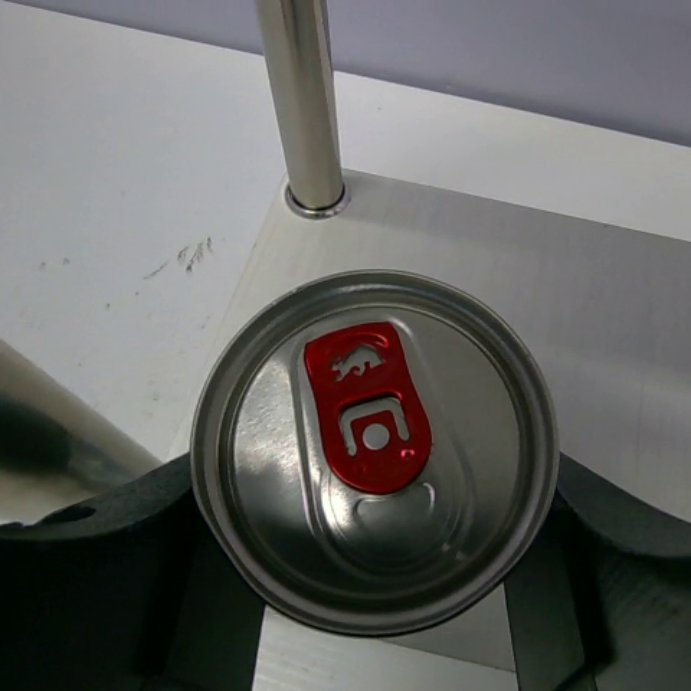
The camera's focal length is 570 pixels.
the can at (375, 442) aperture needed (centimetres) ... 6
